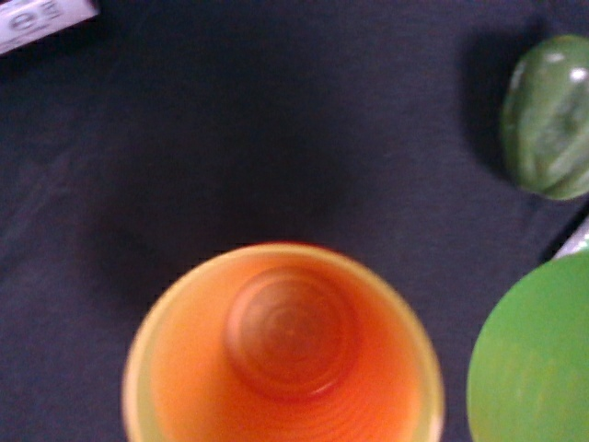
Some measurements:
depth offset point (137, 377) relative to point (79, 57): -10.1 cm
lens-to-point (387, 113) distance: 23.8 cm
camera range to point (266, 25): 23.9 cm
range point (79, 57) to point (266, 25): 8.1 cm
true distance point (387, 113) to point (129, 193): 11.6 cm
